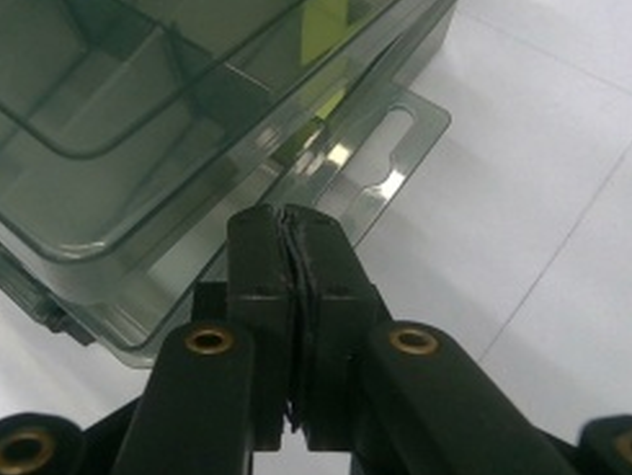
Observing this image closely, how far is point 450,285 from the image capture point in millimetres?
153

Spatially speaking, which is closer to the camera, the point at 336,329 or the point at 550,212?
the point at 336,329

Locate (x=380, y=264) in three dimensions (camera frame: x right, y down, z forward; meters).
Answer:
(0.017, 0.007, 0.155)

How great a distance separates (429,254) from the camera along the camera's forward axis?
15.6 centimetres

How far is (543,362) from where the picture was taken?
0.15m

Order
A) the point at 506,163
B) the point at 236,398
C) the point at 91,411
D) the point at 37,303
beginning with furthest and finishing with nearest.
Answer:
the point at 506,163 → the point at 91,411 → the point at 37,303 → the point at 236,398

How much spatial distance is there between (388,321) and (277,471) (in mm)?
78

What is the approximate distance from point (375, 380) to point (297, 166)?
0.212ft

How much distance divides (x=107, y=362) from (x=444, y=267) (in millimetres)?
95

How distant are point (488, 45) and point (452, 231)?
0.06m

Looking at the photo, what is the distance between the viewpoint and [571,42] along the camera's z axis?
0.18 meters

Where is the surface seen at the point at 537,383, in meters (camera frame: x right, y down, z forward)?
(0.053, 0.035, 0.144)

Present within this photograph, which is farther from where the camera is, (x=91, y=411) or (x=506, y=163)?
(x=506, y=163)

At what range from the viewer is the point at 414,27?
5.20 inches

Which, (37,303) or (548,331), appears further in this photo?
(548,331)

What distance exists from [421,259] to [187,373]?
10.1 centimetres

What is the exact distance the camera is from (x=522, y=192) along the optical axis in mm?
161

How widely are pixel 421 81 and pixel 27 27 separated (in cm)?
11.8

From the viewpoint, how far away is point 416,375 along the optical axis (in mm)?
67

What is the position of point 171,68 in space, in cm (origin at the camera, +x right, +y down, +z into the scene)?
(-3.6, -4.3, 13.7)

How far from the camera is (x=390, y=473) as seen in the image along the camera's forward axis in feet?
0.23

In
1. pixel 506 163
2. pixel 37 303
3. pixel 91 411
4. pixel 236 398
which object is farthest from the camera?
pixel 506 163

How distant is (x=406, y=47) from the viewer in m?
0.13
